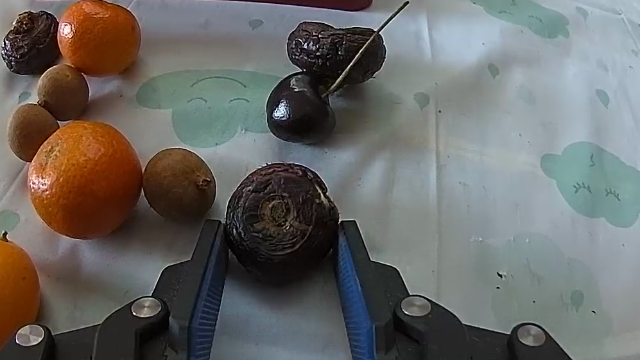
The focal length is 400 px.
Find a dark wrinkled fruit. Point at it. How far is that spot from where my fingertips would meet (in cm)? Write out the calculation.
Where the fingertips would meet: pixel (284, 240), depth ≈ 12.9 cm
Dark wrinkled fruit: pixel (280, 215), depth ≈ 11.2 cm
Forward = object depth − fingertip depth = 11.2 − 12.9 = -1.7 cm
Right of the fingertips ≈ -0.1 cm
Down from the fingertips ≈ -1.2 cm
Distance = √(forward² + right² + down²) = √((-1.7)² + (-0.1)² + (-1.2)²) = 2.1 cm
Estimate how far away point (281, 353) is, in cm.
10.7
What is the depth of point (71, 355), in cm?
6.4
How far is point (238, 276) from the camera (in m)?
0.12
